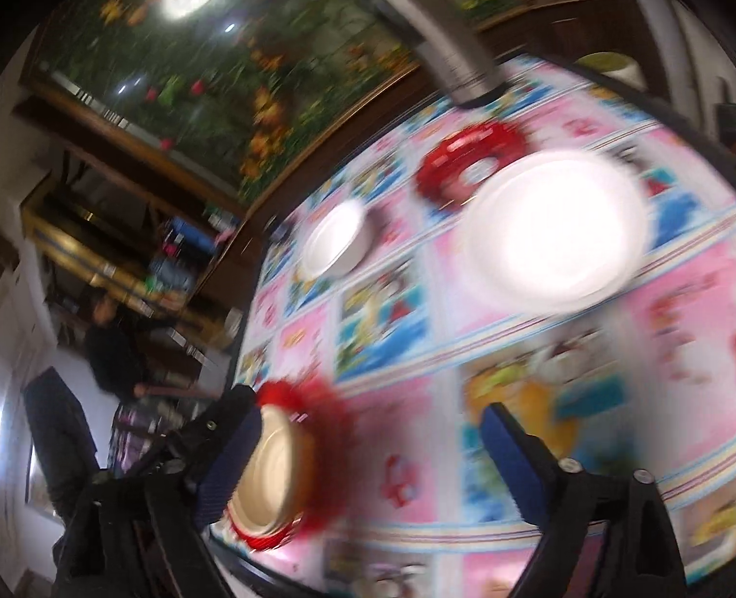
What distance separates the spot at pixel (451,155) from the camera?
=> around 36.3 centimetres
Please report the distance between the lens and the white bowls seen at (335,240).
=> around 46.2 centimetres
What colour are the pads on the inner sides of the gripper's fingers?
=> The pads are dark blue.
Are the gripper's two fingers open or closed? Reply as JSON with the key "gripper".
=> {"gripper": "open"}
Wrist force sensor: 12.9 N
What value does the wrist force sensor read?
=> 12.9 N
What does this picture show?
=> A gripper is held over a table with a colourful patterned tablecloth, on which there are pale bowls, red dishes and a metal cylinder, with a person in the background.
